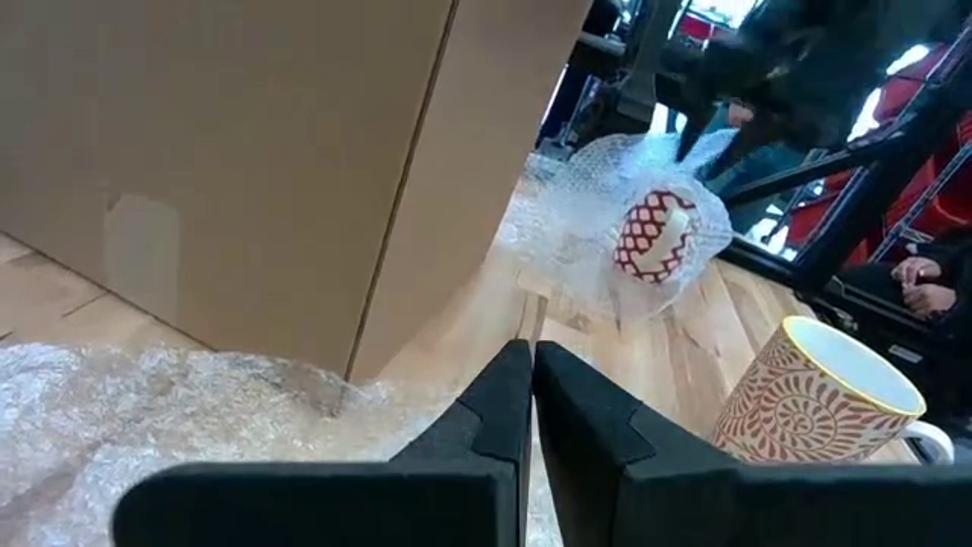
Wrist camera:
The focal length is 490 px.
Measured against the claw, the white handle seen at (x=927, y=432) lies right.
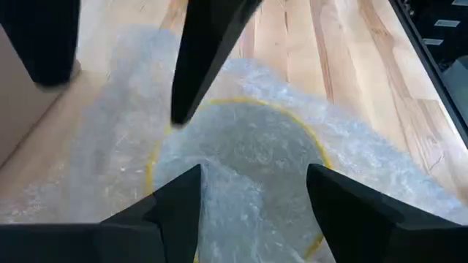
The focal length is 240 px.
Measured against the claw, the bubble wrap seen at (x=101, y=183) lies left.
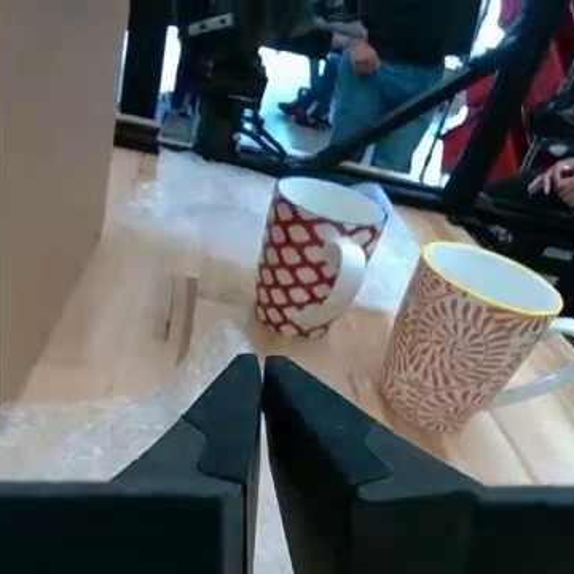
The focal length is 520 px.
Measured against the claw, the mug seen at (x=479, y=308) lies right.
